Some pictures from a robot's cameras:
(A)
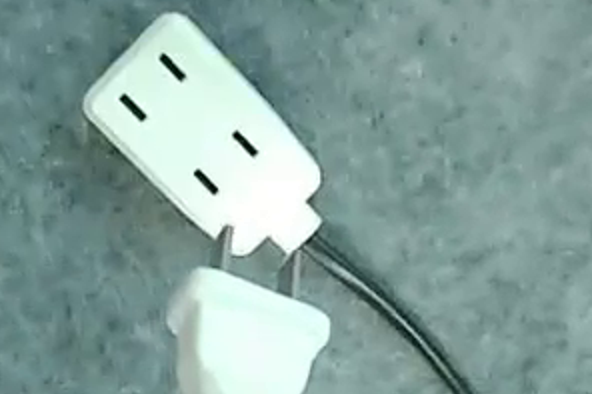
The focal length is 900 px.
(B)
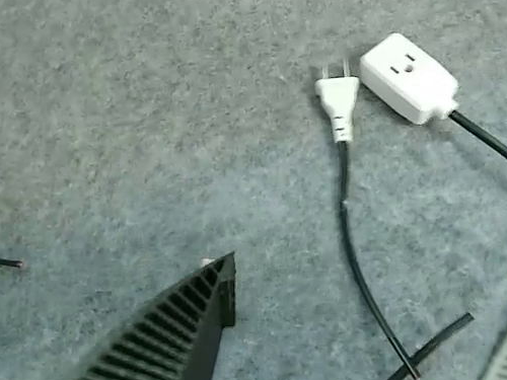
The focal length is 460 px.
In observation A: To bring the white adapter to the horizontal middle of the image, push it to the right.
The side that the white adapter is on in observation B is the right.
